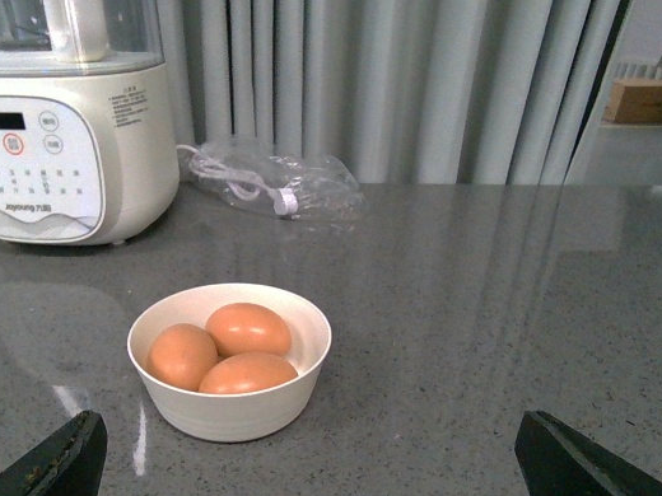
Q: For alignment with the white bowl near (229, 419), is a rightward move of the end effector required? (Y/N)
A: N
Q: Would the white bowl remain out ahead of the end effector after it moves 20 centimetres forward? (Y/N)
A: N
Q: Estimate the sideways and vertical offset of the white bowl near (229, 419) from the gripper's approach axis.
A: 2.4 centimetres left and 10.8 centimetres down
